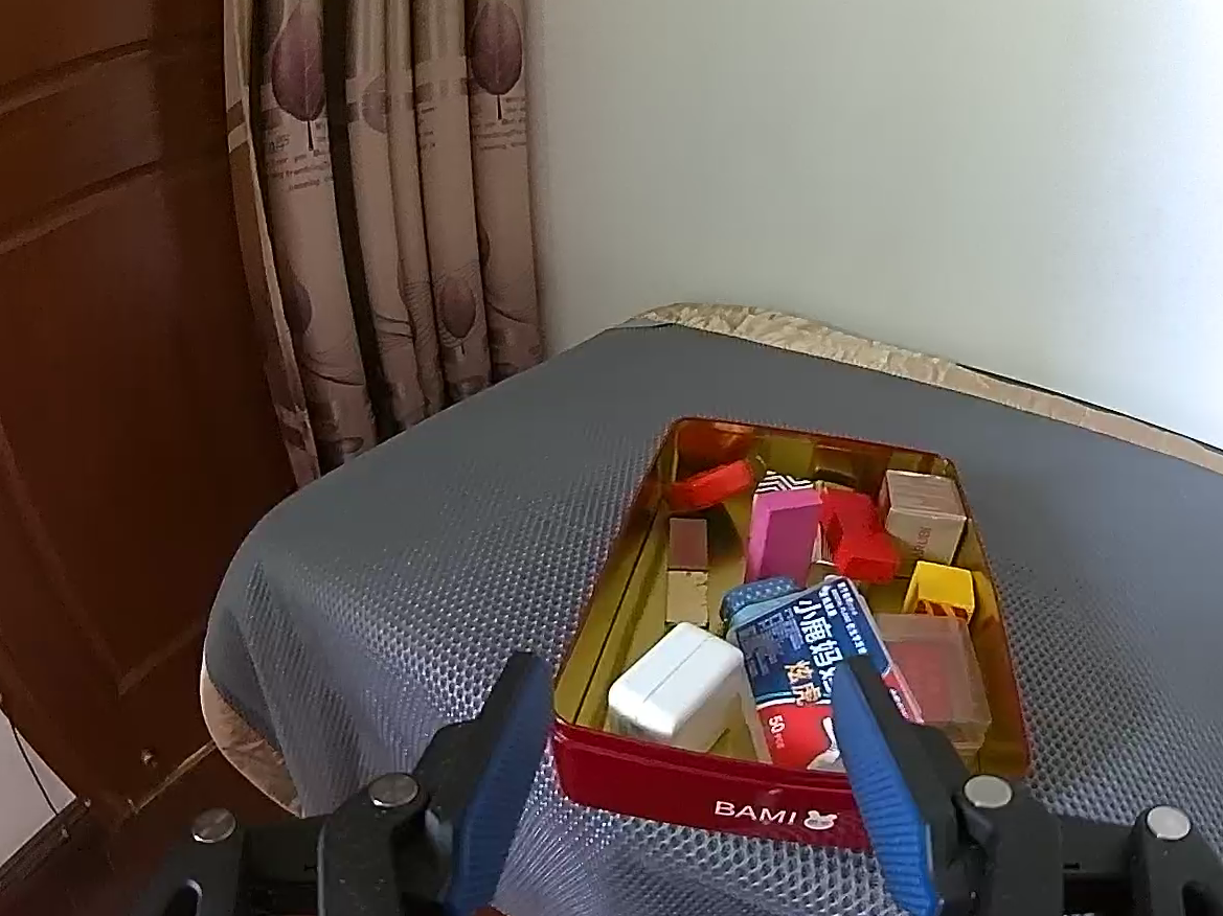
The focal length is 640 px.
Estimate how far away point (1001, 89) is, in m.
0.527
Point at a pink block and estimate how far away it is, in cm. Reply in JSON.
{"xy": [785, 519], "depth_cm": 30.7}
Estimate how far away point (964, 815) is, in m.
0.069
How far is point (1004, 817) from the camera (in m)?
0.067
